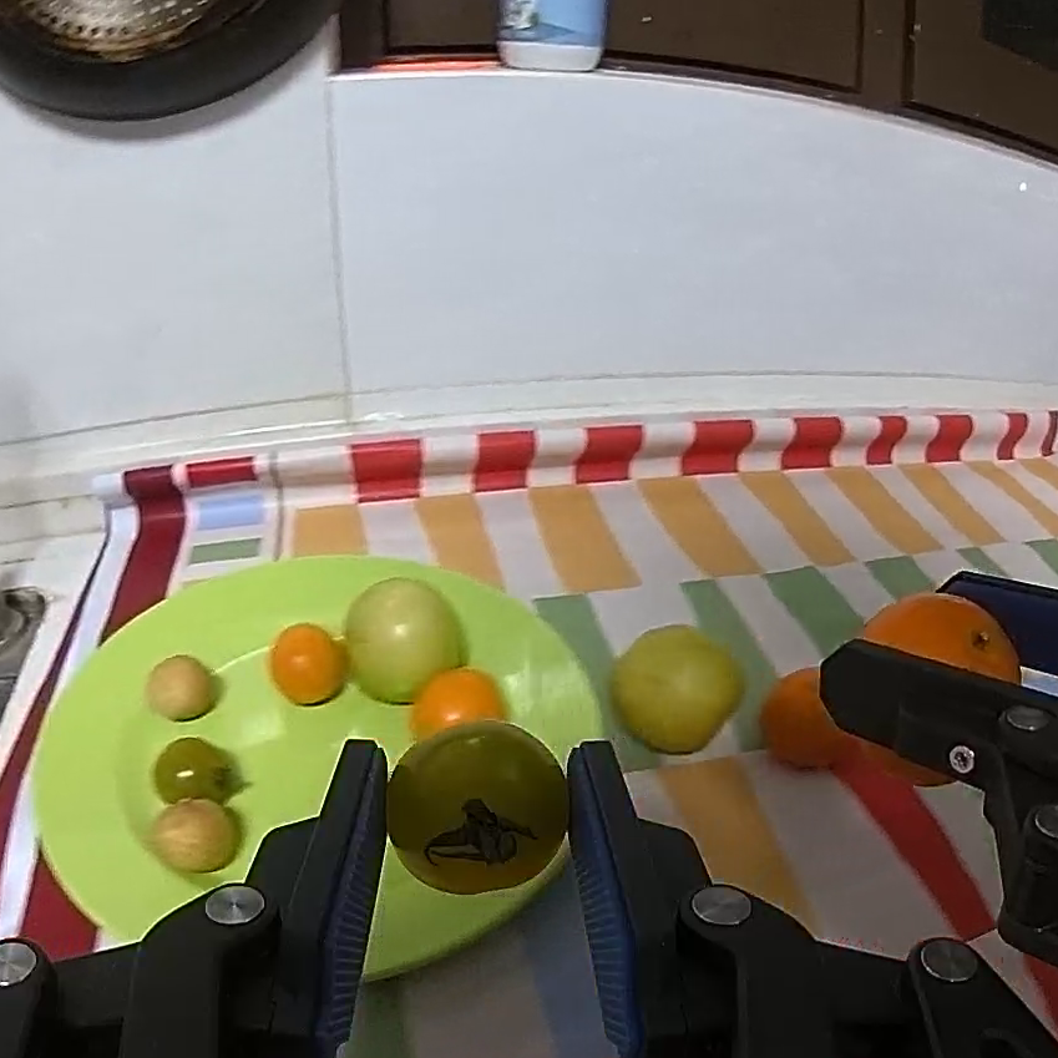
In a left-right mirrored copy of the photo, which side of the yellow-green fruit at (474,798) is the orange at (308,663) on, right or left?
Right
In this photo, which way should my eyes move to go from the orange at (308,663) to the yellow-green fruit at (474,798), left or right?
Right
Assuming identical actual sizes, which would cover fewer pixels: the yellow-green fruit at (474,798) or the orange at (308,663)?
The orange
